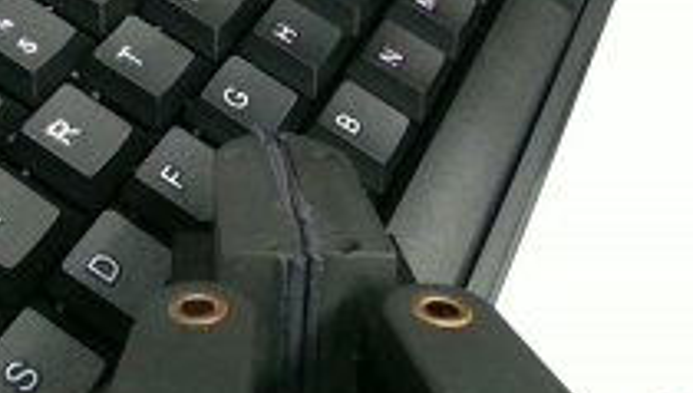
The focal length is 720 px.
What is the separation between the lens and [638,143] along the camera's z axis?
0.18 metres

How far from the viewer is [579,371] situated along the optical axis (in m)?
0.14

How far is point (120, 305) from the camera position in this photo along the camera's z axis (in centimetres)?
10.1

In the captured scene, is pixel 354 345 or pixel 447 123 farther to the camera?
pixel 447 123

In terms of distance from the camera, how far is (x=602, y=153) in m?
0.17

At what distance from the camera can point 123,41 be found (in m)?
0.12

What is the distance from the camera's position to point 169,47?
0.403 feet

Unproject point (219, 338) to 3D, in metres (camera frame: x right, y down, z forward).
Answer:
(-0.011, 0.012, 0.061)

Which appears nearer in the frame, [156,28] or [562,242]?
[156,28]

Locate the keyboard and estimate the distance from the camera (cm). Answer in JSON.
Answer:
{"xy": [8, 113], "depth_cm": 10.8}

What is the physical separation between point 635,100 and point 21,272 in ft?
0.48

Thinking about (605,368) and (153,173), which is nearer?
(153,173)

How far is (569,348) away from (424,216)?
41 mm

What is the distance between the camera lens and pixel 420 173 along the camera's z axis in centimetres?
13.3

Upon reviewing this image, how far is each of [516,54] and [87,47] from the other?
87 millimetres

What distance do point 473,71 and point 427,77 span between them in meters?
0.01

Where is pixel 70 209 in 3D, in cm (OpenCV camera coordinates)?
(-4.3, 0.2, 10.7)

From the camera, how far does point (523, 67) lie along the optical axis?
0.15 metres
